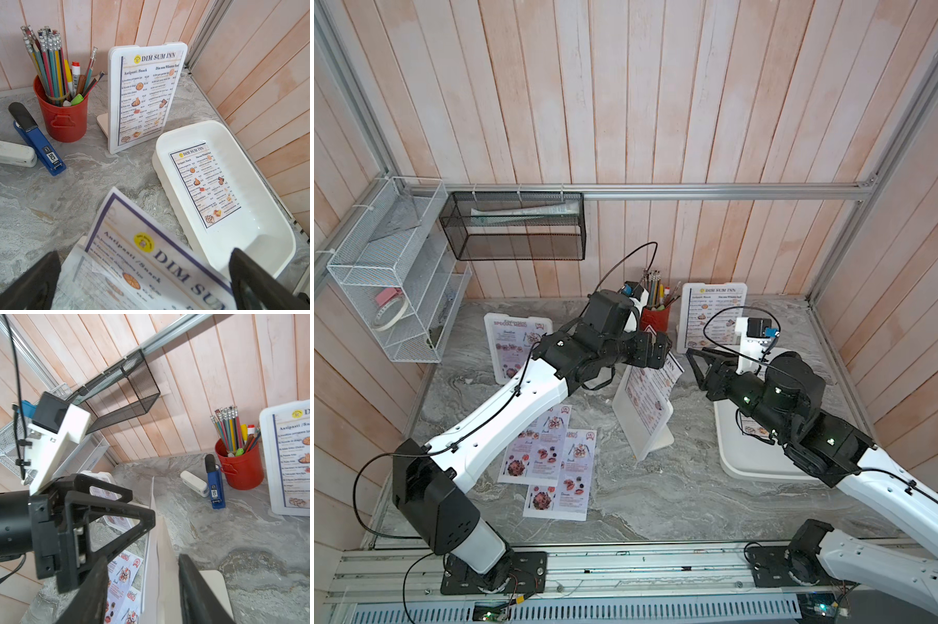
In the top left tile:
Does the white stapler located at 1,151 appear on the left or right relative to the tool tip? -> left
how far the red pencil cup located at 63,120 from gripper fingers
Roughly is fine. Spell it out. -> thirty centimetres
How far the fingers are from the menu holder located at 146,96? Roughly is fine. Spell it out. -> thirty-one centimetres
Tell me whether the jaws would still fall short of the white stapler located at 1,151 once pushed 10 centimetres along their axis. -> yes
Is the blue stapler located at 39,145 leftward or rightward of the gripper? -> left
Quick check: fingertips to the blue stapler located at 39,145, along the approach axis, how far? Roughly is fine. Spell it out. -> twenty-five centimetres
